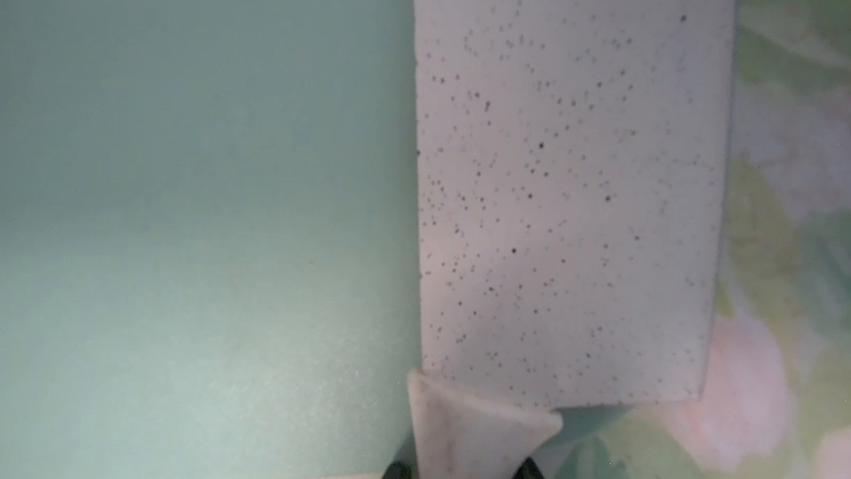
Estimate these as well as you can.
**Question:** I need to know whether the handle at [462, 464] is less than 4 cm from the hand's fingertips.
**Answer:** Yes.

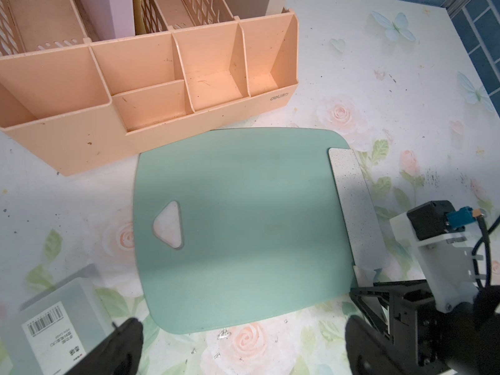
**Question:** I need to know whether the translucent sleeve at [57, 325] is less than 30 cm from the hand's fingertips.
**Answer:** Yes.

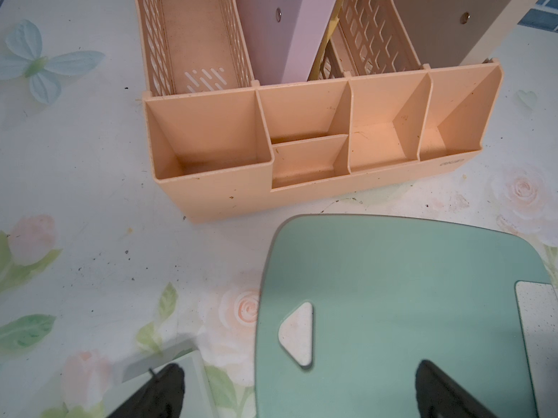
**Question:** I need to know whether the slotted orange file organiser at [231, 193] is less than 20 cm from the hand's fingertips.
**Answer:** Yes.

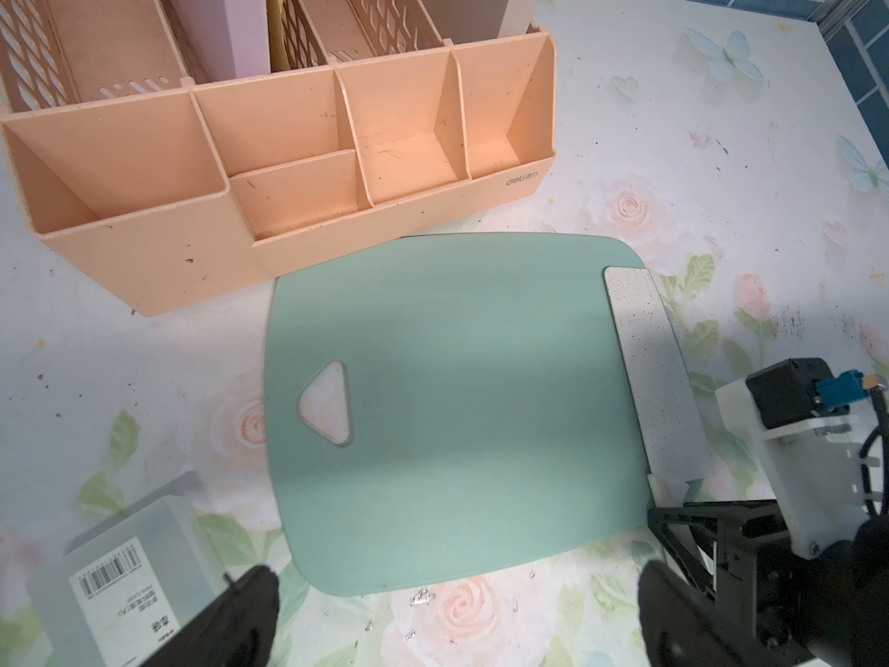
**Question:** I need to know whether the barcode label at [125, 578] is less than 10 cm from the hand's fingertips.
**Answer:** No.

